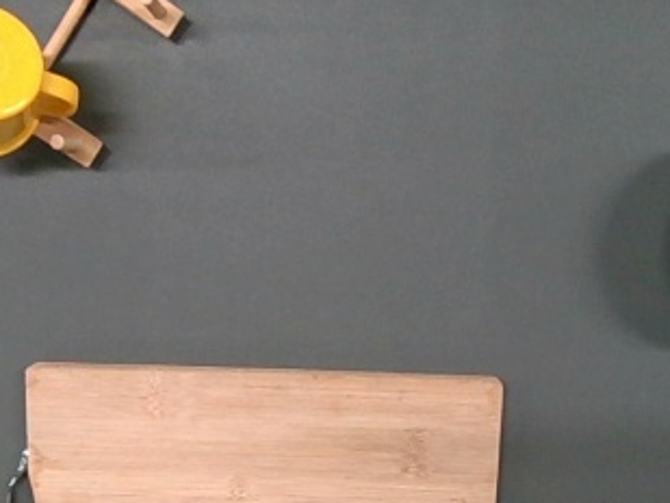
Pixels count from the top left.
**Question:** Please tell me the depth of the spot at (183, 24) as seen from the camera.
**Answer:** 570 mm

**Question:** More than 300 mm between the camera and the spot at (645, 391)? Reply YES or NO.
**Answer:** YES

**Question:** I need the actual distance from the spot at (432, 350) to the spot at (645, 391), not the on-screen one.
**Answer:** 150 mm

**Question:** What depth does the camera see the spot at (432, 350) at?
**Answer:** 582 mm

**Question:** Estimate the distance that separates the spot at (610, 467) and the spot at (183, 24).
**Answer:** 422 mm

